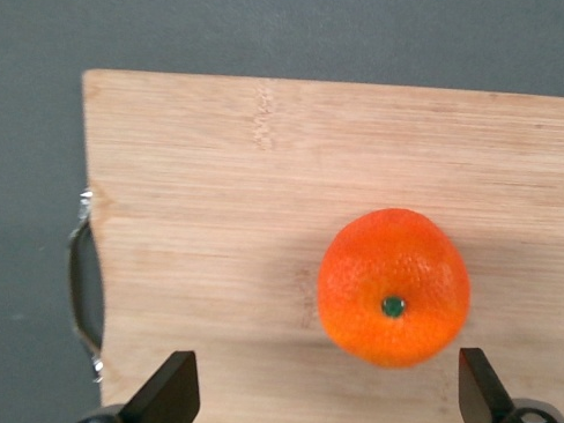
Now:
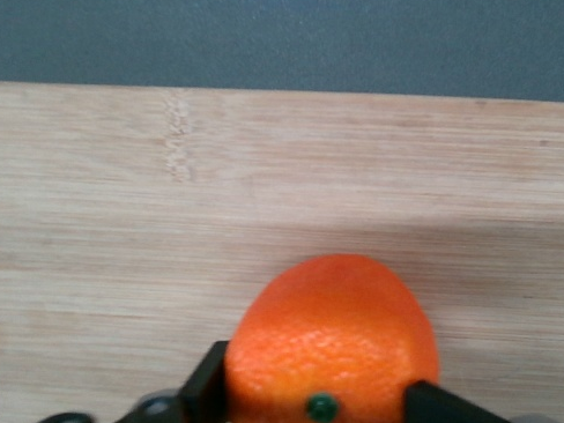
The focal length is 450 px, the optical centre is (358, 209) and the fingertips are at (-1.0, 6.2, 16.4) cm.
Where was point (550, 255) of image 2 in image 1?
[542, 211]
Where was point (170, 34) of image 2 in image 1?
[255, 37]
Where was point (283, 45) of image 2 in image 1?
[343, 48]
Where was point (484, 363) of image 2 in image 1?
[491, 294]
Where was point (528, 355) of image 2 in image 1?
[524, 288]
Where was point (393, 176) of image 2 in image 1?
[427, 148]
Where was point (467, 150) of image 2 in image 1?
[482, 130]
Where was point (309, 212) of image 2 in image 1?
[362, 175]
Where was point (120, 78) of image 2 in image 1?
[215, 69]
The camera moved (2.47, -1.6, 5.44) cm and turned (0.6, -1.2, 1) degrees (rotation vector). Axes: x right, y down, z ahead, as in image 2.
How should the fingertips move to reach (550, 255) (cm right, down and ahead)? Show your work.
Same point in image 1: (542, 211)
Lens distortion: small
Without the rotation = (542, 211) rotated by (-0.6, 1.2, -1) degrees = (553, 212)
Parallax in y = 212 - 255 = -43 px
Pixels from centre = 212 - 209 = 3 px
Depth = (focal length × move down - pixels from centre × move ahead) / parallax = (450 × (-1.6) - 3 × 5.44) / (-43) = (-720 - 16.32) / (-43) = -736.32 / (-43) = 17.1 cm
Right of the camera = (x - centre x) × depth / focal length = (550 - 358) × 17.1 / 450 = 7.3 cm
Down from the camera = (y - centre y) × depth / focal length = (255 - 209) × 17.1 / 450 = 1.7 cm
From the fingertips = (right, down, depth) - fingertips = (7.3, 1.7, 17.1) - (-1.0, 6.2, 16.4) = (8.3, -4.5, 0.7) cm
Between the fingers? no
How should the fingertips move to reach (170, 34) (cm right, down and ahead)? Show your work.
Same point in image 1: (255, 37)
Lens distortion: small
Without the rotation = (255, 37) rotated by (-0.6, 1.2, -1) degrees = (262, 45)
Parallax in x = 262 - 170 = 92 px
Pixels from centre = 262 - 358 = -96 px
Depth = (focal length × move right - pixels from centre × move ahead) / parallax = (450 × 2.47 - (-96) × 5.44) / 92 = (1111.5 - (-522.24)) / 92 = 1633.74 / 92 = 17.8 cm
Right of the camera ≈ -7.5 cm
Down from the camera ≈ -7.0 cm
From the fingertips = (right, down, depth) - fingertips = (-7.5, -7.0, 17.8) - (-1.0, 6.2, 16.4) = (-6.5, -13.2, 1.4) cm
Between the fingers? no
